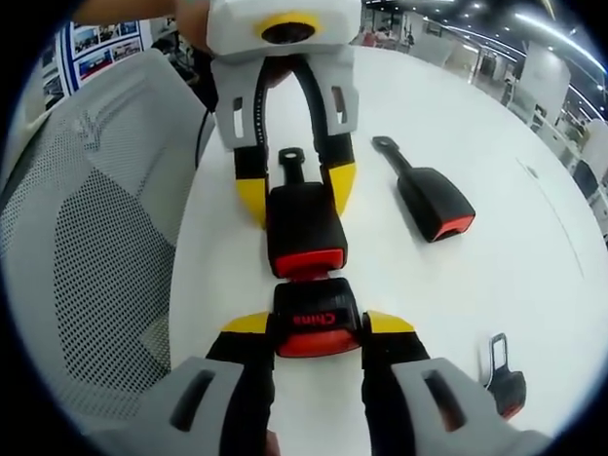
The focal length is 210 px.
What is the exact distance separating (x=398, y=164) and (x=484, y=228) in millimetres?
129

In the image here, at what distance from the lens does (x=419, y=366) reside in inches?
2.04

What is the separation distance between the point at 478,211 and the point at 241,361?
271 mm

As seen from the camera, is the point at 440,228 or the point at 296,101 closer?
the point at 440,228

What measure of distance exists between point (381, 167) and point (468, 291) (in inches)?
6.49

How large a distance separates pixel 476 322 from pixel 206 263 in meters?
0.235

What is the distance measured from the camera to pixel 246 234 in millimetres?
174

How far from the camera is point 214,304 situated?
0.137 metres

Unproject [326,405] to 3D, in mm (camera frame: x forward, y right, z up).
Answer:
(95, 14, -113)

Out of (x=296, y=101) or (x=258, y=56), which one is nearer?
(x=258, y=56)

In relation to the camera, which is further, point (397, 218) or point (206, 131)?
point (206, 131)

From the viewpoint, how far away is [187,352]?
11.4cm

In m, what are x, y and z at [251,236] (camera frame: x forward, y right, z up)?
(0.173, -0.044, -0.007)

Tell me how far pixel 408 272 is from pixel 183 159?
0.294 metres

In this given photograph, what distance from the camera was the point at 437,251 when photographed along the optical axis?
156 millimetres

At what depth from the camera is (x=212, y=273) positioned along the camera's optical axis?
0.500 feet

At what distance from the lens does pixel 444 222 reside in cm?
13.6

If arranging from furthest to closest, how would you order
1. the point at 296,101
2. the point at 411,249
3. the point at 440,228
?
the point at 296,101 > the point at 411,249 > the point at 440,228

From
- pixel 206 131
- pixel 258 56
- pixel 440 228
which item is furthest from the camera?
pixel 206 131

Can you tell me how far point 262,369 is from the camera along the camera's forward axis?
64 mm

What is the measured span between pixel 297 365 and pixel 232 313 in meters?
0.059

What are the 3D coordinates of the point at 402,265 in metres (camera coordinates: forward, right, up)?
(0.151, 0.079, -0.030)

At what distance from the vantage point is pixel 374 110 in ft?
0.988
